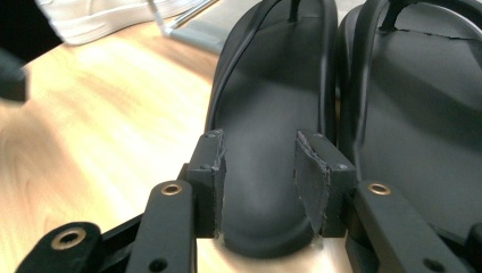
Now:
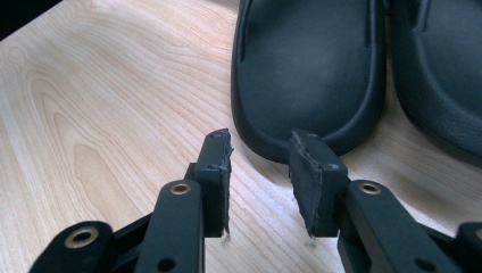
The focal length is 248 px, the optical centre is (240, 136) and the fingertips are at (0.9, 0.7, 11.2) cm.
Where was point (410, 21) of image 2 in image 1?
[352, 135]
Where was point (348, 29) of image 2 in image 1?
[303, 119]
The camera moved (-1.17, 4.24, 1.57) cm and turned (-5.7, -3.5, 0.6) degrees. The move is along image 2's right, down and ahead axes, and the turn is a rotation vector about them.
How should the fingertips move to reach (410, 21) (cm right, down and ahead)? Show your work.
Match in image 1: (352, 135)
Lens distortion: small
Without the rotation = (352, 135) rotated by (5.7, 3.5, -0.6) degrees = (371, 109)
Disparity in y = 109 - 21 = 88 px
Pixels from centre = 109 - 136 = -27 px
Depth = (focal length * move down - pixels from centre * move ahead) / disparity = (248 * 4.24 - (-27) * 1.57) / 88 = (1051.52 - (-42.39)) / 88 = 1093.91 / 88 = 12.4 cm
Right of the camera = (x - centre x) * depth / focal length = (410 - 240) * 12.4 / 248 = 8.5 cm
Down from the camera = (y - centre y) * depth / focal length = (21 - 136) * 12.4 / 248 = -5.8 cm
Offset = (right, down, depth) - fingertips = (8.5, -5.8, 12.4) - (0.9, 0.7, 11.2) = (7.6, -6.5, 1.2) cm
Between the fingers? no
